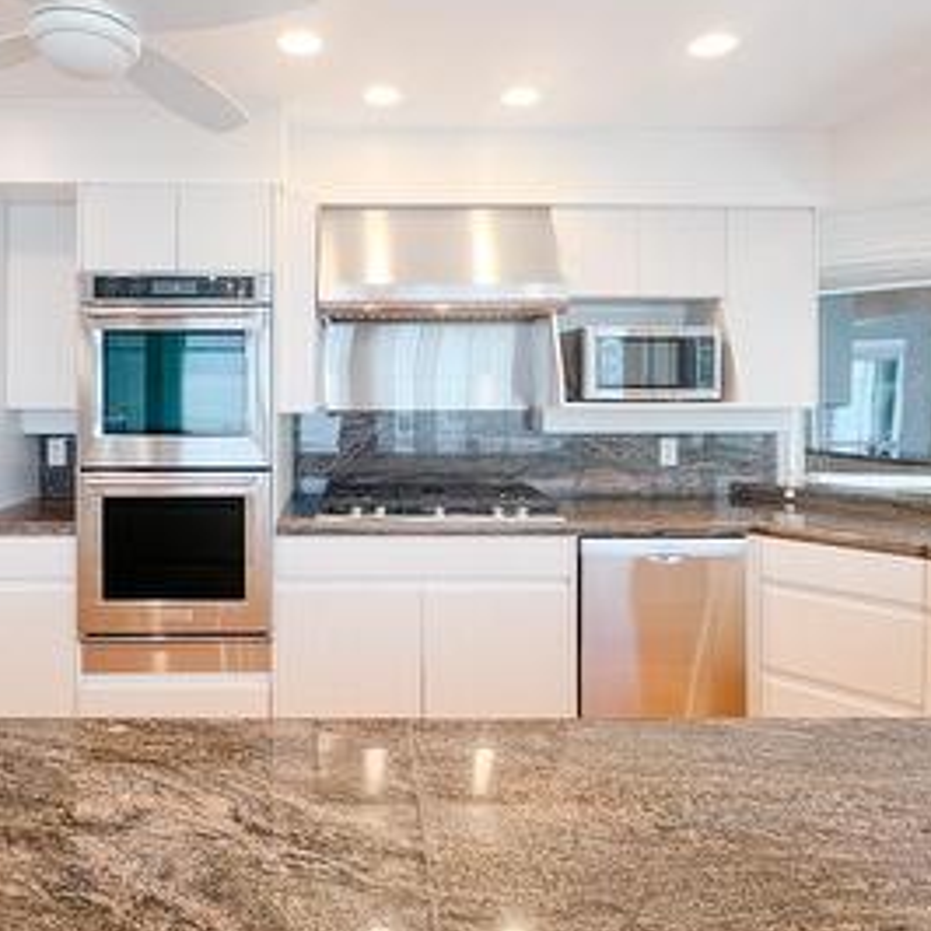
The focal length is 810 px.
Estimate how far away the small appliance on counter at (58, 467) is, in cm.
345.3
